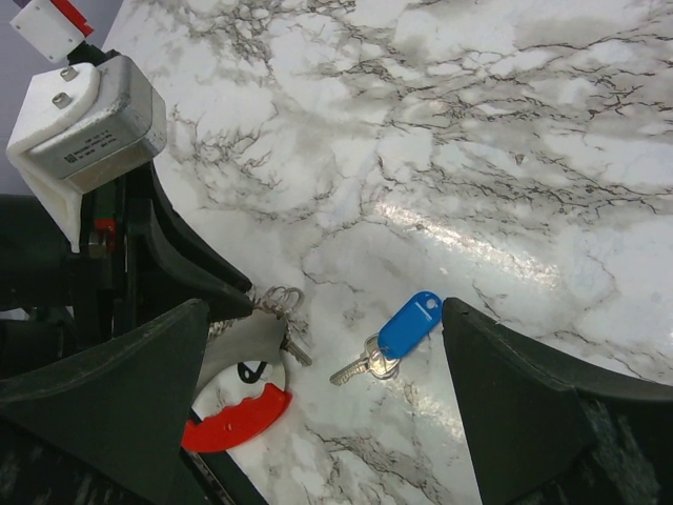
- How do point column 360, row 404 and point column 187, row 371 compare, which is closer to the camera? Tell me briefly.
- Point column 187, row 371, I think.
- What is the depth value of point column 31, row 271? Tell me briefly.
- 7.3 inches.
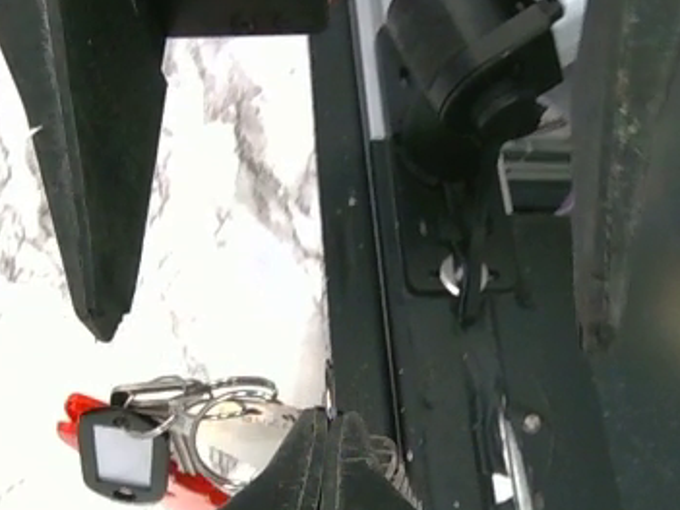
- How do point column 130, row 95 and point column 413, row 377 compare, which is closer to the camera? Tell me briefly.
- Point column 130, row 95, I think.
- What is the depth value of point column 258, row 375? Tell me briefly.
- 16.4 inches.
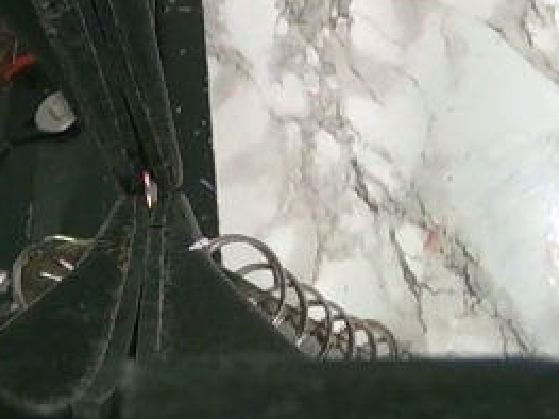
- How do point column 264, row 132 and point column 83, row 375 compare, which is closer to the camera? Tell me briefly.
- Point column 83, row 375, I think.
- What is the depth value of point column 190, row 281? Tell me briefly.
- 4.0 inches.
